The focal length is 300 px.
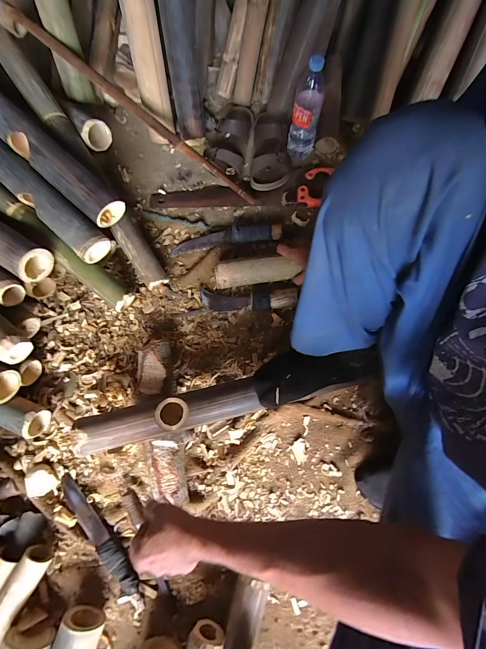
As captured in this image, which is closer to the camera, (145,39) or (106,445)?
(106,445)

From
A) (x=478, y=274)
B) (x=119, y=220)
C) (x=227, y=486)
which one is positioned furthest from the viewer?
(x=119, y=220)

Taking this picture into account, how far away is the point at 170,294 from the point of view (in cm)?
73.4

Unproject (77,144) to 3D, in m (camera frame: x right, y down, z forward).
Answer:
(-0.394, -0.428, 0.704)

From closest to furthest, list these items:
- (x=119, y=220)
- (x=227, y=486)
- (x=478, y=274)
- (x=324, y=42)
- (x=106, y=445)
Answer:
(x=478, y=274), (x=106, y=445), (x=227, y=486), (x=119, y=220), (x=324, y=42)

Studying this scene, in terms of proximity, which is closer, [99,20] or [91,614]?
[91,614]

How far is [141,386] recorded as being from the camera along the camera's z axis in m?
0.623

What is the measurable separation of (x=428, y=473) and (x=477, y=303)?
233mm

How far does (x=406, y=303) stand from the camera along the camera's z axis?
0.867ft

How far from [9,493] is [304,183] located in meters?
0.992

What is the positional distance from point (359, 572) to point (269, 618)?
43.3 centimetres

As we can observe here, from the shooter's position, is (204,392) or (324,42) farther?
(324,42)

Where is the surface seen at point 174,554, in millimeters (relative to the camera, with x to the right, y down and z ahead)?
(-86, 291, 375)

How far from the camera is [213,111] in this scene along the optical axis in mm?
881

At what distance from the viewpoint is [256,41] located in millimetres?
782

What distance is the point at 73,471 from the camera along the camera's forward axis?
0.627m

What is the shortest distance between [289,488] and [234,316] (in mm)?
393

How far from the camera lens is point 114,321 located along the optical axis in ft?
2.361

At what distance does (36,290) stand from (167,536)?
568 millimetres

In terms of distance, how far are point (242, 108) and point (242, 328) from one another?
651mm

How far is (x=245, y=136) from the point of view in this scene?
0.801 meters

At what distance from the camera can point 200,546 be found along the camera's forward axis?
35.5 cm

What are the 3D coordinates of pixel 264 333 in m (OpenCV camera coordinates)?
(0.052, 0.021, 0.704)
